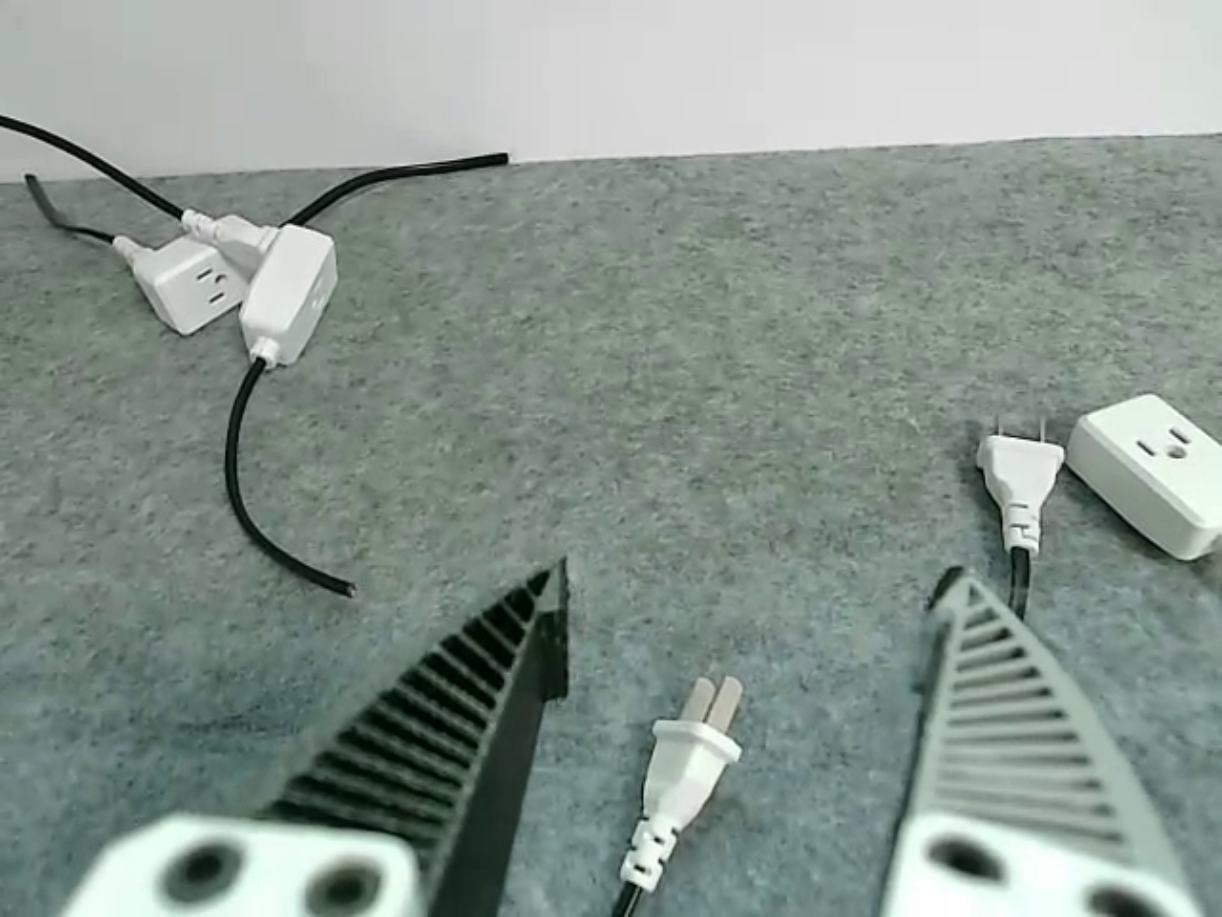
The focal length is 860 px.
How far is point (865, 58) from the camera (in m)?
0.38
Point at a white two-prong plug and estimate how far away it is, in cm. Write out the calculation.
Location: (694, 749)
Opposite edges: (632, 841), (735, 680)
Apparent size = √((735 − 632)² + (841 − 680)²) = 191 px
Physical size ≈ 4.5 cm
Depth = focal length × physical size ÷ apparent size = 860 × 4.5 ÷ 191 = 20.3 cm
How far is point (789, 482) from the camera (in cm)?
27.8
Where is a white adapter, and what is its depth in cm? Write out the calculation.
Location: (1142, 457)
Opposite edges: (1123, 515), (1197, 426)
Apparent size = √((1197 − 1123)² + (515 − 426)²) = 116 px
Physical size ≈ 3.5 cm
Depth = focal length × physical size ÷ apparent size = 860 × 3.5 ÷ 116 = 25.9 cm
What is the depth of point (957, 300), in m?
0.33
